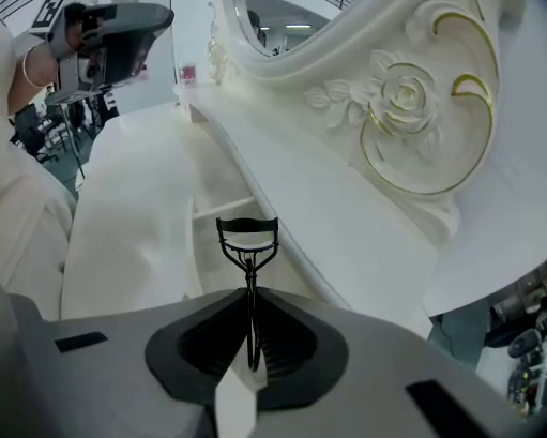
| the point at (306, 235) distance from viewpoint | 12.8 cm |
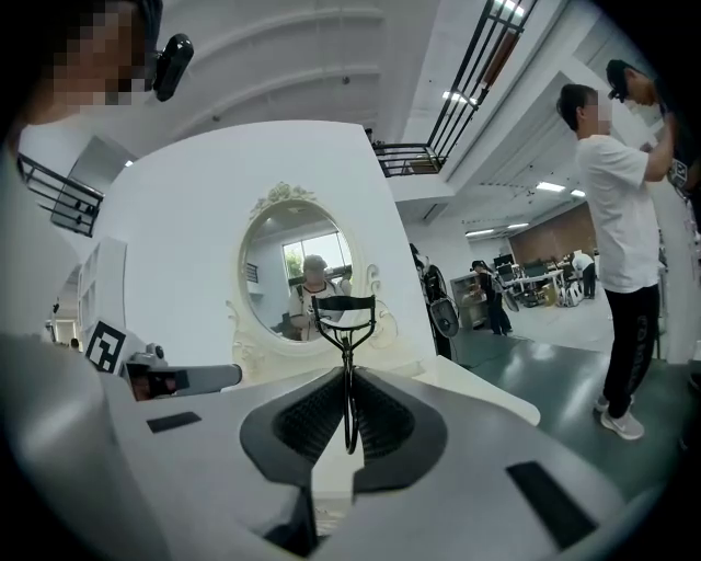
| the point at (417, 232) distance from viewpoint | 343.9 cm |
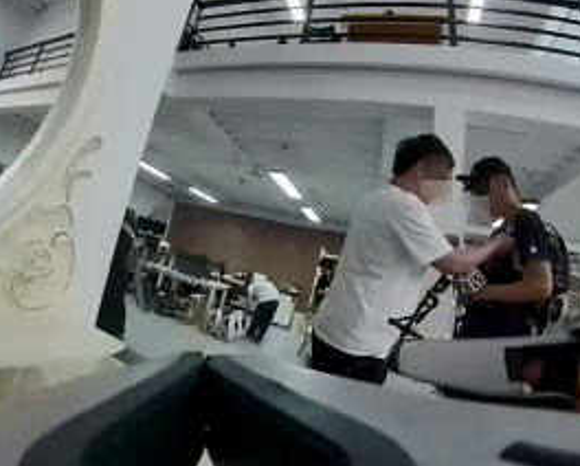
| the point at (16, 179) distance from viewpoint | 35.0 cm |
